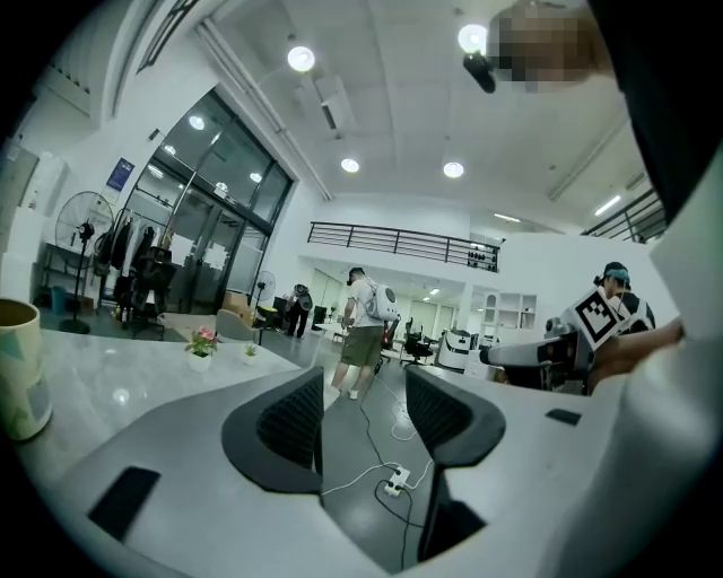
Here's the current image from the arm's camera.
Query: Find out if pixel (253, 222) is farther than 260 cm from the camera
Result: Yes
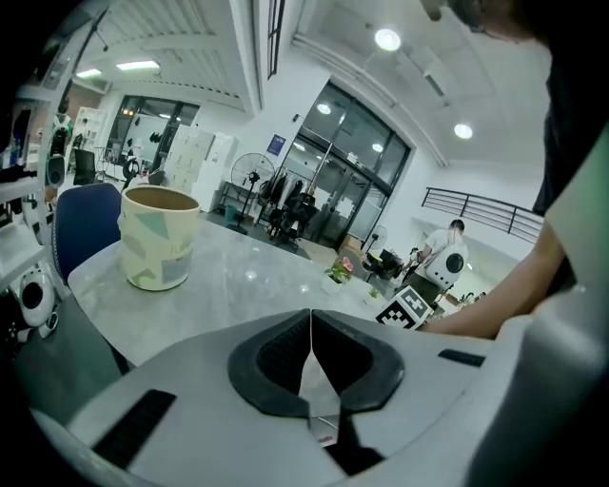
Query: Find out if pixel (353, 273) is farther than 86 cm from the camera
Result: Yes
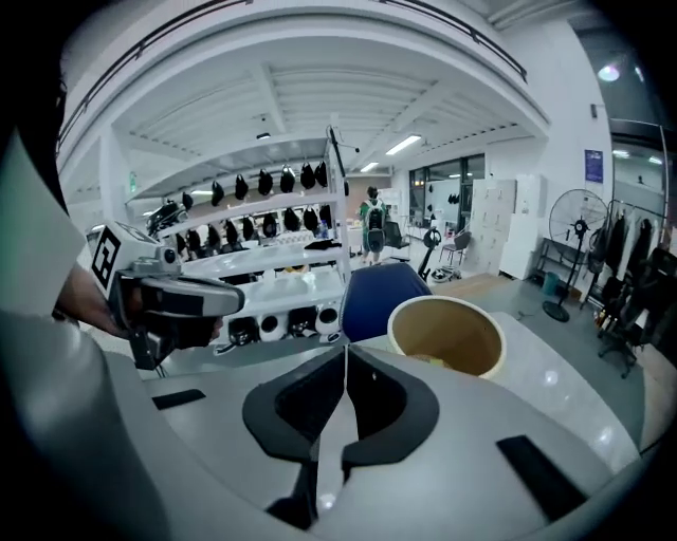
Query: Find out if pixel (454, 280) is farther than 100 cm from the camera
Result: Yes
